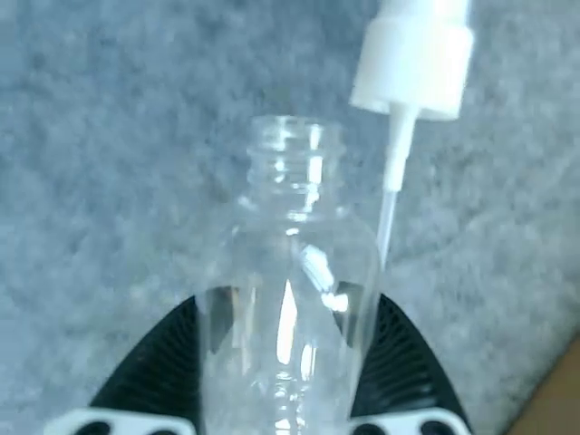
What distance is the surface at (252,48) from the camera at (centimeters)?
About 13.4cm.
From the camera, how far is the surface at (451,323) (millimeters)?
About 168mm.
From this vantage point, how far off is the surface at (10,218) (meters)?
About 0.145m.
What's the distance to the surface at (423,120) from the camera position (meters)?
About 0.144m.
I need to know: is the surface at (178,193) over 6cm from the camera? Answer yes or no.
Yes.
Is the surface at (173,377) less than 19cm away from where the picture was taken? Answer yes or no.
Yes.
